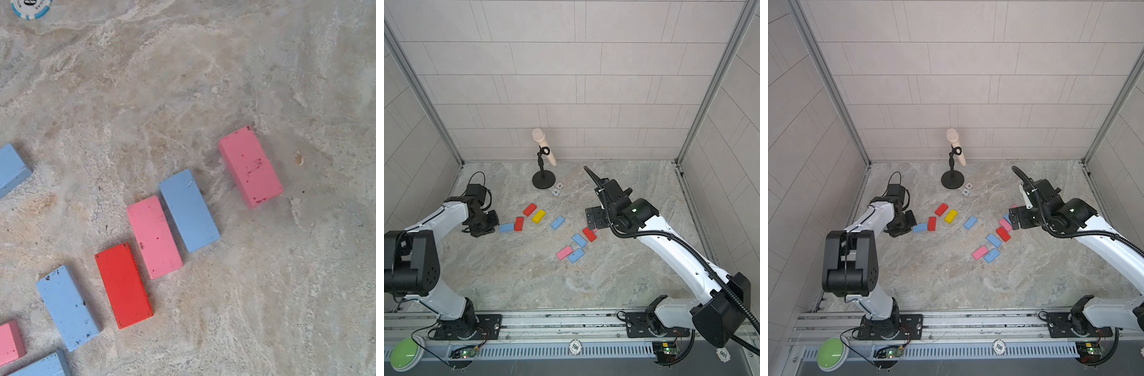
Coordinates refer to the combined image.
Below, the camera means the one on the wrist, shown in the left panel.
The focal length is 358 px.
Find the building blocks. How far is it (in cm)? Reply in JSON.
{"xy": [69, 306], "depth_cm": 29.2}
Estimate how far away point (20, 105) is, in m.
0.335
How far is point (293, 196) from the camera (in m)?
0.303
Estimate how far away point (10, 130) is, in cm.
33.3
